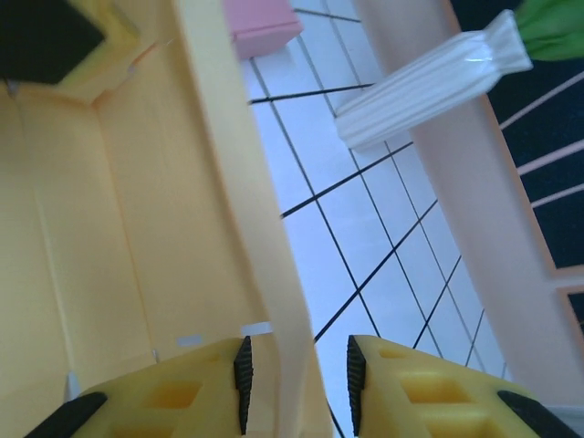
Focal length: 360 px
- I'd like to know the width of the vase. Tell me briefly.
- About 5.5 cm across.
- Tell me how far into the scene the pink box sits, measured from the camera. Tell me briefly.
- Somewhere near 28.0 cm.
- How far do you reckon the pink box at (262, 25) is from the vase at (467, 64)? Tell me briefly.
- Close to 18.0 cm.
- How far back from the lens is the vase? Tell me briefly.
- Approximately 31.1 cm.
